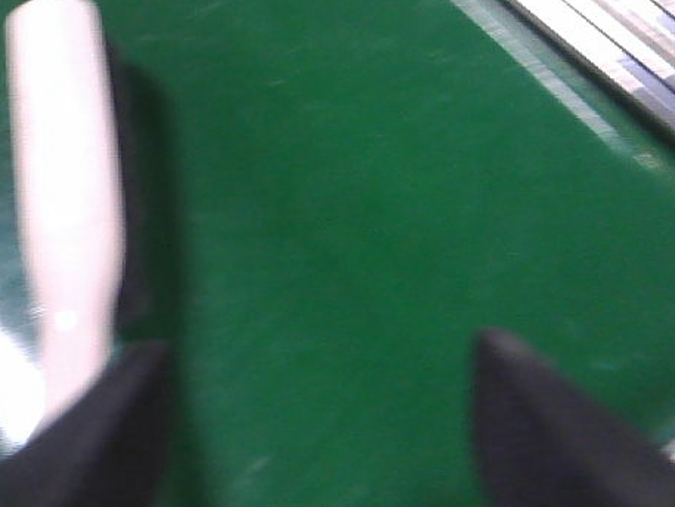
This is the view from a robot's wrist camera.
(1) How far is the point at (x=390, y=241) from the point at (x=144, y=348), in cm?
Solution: ~24.8 centimetres
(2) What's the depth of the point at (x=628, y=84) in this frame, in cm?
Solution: ~40.0 centimetres
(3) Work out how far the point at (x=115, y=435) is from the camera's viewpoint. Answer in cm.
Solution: ~9.2 centimetres
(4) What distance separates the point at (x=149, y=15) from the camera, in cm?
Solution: ~39.2 centimetres
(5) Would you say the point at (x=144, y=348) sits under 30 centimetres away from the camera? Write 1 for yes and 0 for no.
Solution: 1
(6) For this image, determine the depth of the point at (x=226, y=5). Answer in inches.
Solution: ~15.7 inches
